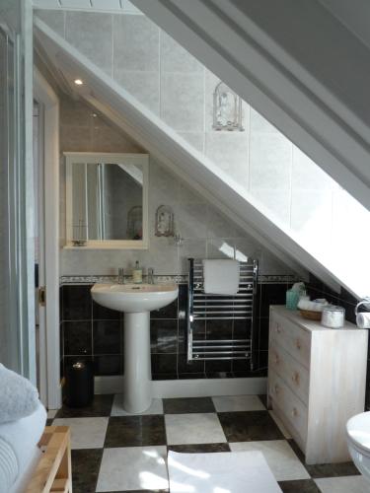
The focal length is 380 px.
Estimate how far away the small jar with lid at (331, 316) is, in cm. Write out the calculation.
Edge pixels: (321, 316), (345, 316)
Real size: about 14.1 cm
Size in the image = 345 - 321 = 24 px
Distance = focal length * real size / size in the image = 380 * 14.1 / 24 = 223.2 cm
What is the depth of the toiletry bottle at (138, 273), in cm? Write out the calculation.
Edge pixels: (137, 260), (137, 283)
Real size: about 18.3 cm
Size in the image = 283 - 260 = 23 px
Distance = focal length * real size / size in the image = 380 * 18.3 / 23 = 302.3 cm
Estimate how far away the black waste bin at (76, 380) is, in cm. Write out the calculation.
Edge pixels: (77, 359), (77, 408)
Real size: about 36.6 cm
Size in the image = 408 - 359 = 49 px
Distance = focal length * real size / size in the image = 380 * 36.6 / 49 = 283.8 cm
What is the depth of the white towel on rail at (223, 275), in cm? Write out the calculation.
Edge pixels: (203, 277), (239, 277)
Real size: about 28.8 cm
Size in the image = 239 - 203 = 36 px
Distance = focal length * real size / size in the image = 380 * 28.8 / 36 = 304.0 cm
